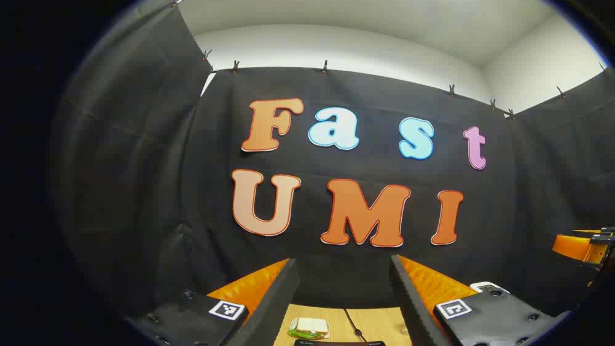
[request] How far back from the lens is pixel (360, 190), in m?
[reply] 0.770 m
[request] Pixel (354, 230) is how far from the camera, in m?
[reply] 0.748 m
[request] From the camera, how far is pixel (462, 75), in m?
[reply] 1.510 m
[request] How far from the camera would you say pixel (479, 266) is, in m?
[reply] 0.650 m
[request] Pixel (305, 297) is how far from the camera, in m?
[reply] 0.741 m
